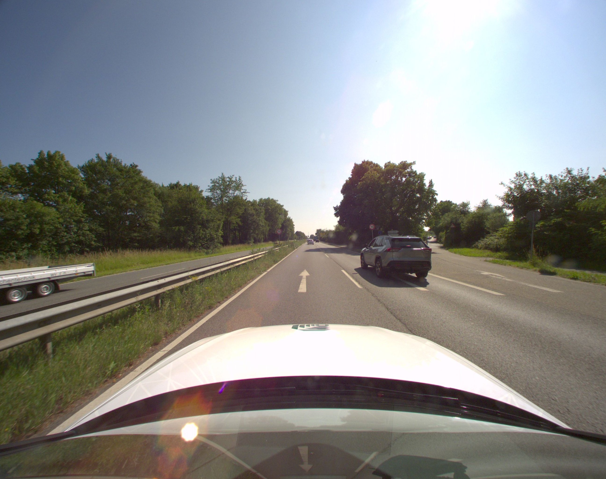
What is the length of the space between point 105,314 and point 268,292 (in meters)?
3.79

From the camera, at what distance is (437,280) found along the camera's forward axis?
784 cm

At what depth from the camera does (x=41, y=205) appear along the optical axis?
73.4ft

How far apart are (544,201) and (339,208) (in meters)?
26.3

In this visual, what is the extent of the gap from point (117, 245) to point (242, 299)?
109 feet

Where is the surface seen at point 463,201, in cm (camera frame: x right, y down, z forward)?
(3080, -708, 4471)

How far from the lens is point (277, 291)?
22.7ft

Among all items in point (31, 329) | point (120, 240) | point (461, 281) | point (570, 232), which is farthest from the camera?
point (120, 240)

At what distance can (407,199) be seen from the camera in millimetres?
33358

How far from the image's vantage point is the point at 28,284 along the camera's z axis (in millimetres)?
7108

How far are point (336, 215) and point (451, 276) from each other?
1278 inches

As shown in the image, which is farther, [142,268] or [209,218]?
[209,218]

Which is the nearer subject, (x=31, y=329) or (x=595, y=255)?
(x=31, y=329)

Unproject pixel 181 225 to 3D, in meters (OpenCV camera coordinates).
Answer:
(-16.18, -1.58, 29.19)

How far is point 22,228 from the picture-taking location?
1890cm

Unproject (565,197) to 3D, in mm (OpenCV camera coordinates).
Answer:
(18119, -2777, 15900)

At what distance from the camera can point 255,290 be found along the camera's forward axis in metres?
7.07

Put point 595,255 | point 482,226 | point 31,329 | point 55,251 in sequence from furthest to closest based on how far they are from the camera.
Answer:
point 482,226 → point 55,251 → point 595,255 → point 31,329

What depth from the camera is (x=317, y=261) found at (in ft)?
52.2

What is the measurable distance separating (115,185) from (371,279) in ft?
110

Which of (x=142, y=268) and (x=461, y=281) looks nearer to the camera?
(x=461, y=281)

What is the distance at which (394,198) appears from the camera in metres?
34.9

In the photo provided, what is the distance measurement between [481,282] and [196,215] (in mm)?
29728
